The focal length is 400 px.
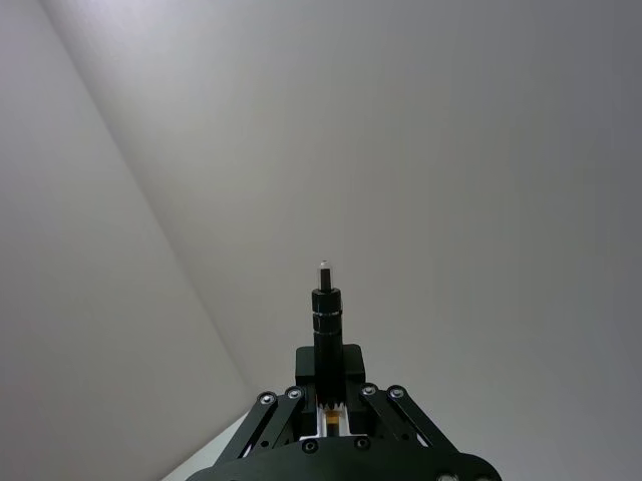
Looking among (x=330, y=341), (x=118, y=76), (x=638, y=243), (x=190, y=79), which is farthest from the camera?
(x=118, y=76)

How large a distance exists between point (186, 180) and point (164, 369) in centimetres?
41.6

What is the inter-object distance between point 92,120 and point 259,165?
530 millimetres

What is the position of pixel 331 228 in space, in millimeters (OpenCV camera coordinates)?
(15, -13, 433)

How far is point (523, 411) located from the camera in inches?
13.76

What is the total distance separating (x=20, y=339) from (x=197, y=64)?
1.857 ft

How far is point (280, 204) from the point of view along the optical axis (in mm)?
488

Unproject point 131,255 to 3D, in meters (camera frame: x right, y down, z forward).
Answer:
(-0.387, 0.030, 0.818)

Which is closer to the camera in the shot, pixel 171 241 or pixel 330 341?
pixel 330 341

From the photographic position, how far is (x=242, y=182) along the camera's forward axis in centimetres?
53.4

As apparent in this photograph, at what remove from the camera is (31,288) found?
0.70 meters

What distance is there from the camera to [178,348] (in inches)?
33.47

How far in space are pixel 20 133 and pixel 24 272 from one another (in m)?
0.26

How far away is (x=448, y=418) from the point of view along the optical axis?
0.43 m

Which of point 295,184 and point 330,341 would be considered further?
point 295,184

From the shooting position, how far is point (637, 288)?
9.81 inches

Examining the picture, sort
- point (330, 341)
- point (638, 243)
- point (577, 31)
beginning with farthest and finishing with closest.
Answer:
1. point (638, 243)
2. point (577, 31)
3. point (330, 341)

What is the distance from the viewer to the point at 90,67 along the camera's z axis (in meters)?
0.77

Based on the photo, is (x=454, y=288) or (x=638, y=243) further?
(x=454, y=288)

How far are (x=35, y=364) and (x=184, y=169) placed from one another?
1.427ft

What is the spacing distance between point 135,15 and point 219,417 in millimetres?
793

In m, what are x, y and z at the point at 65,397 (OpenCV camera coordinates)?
(-0.458, 0.285, 0.710)

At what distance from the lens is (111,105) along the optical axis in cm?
76.6
